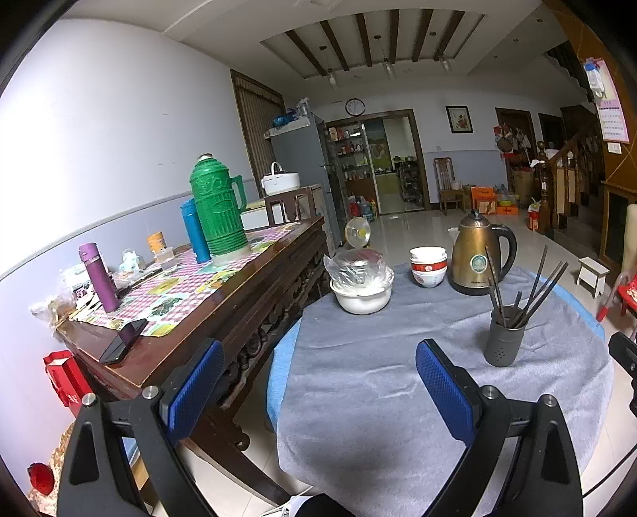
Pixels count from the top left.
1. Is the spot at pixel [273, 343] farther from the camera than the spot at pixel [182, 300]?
yes
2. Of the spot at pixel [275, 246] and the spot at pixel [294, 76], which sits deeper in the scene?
The spot at pixel [294, 76], it's more distant.
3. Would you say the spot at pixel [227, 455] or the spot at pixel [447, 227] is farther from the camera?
My answer is the spot at pixel [447, 227].
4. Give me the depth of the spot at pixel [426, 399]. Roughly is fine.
14 in from the camera.
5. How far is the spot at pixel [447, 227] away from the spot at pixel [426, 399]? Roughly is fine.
134 in or so.
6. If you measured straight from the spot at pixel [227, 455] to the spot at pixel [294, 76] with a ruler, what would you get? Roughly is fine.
Best guess: 173 in.
